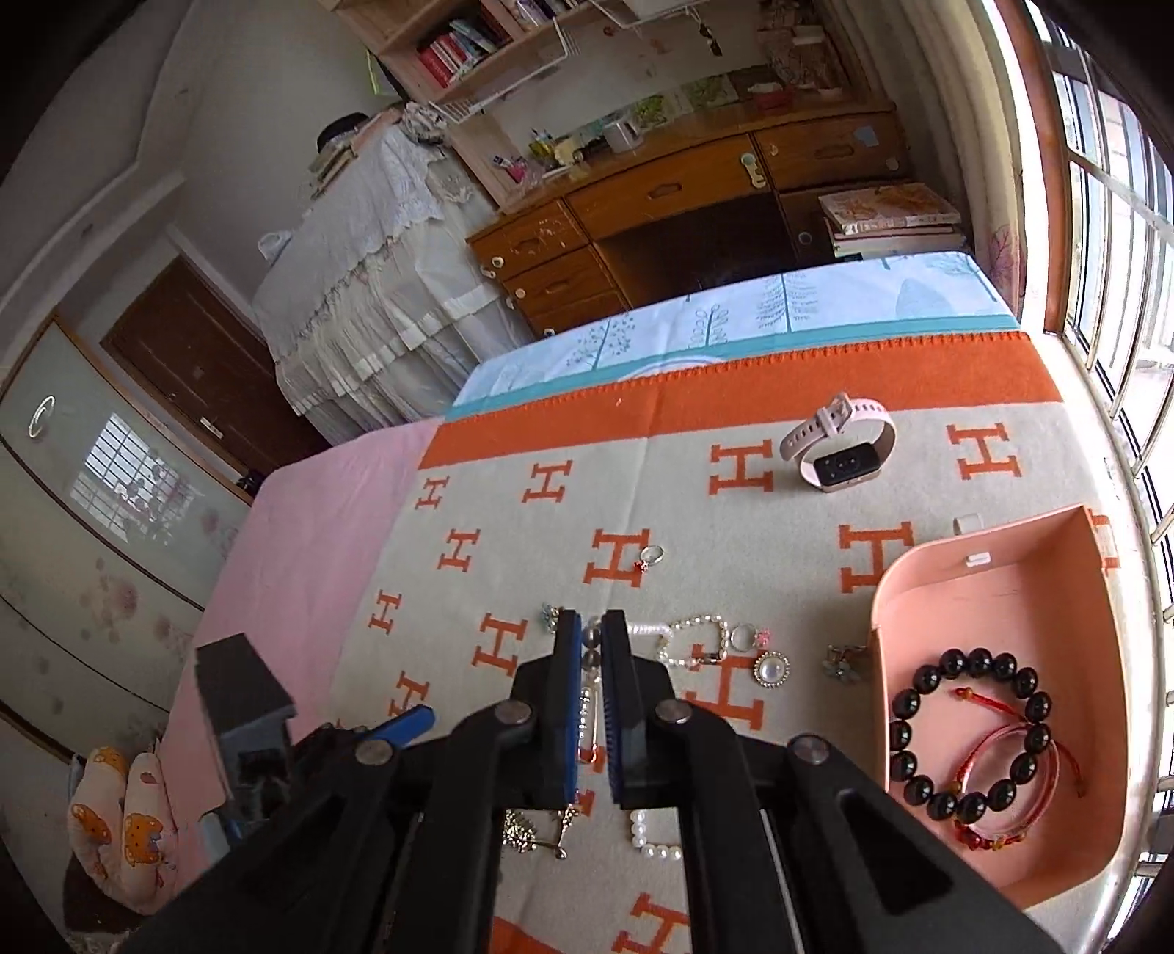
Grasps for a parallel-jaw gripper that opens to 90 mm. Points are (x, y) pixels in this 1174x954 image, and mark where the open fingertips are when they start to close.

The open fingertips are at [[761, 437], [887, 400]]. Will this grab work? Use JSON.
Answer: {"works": false, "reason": "slips"}

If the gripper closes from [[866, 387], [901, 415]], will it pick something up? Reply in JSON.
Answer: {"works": false, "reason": "misses"}

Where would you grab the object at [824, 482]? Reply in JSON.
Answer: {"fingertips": [[770, 464], [899, 418]]}

